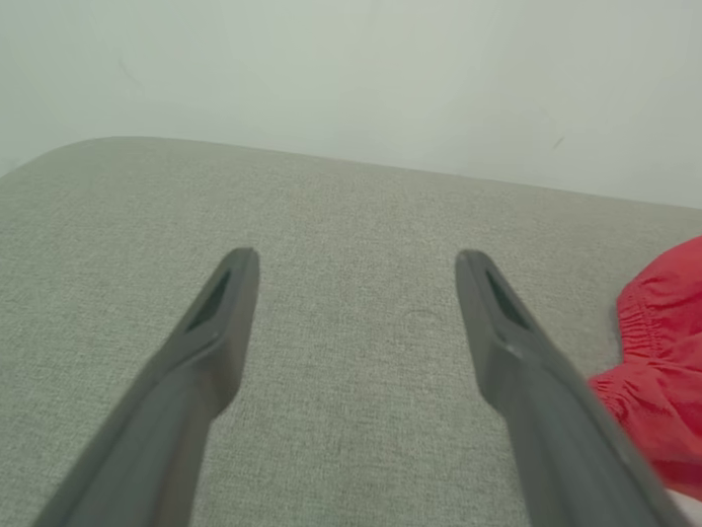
Looking at this photo, what's the depth of the spot at <5, 471>? 0.198 m
Could you figure out which of the spot at <410, 162> and the spot at <352, 16> is farther away? The spot at <410, 162>
I'd like to know which is nearer the camera: the spot at <26, 495> or the spot at <457, 141>. The spot at <26, 495>
Say which is nearer to the lens: the spot at <226, 430> or the spot at <440, 247>. The spot at <226, 430>
If I drew a straight line from the spot at <410, 162> to the spot at <457, 141>, how long would it be? 0.068 m
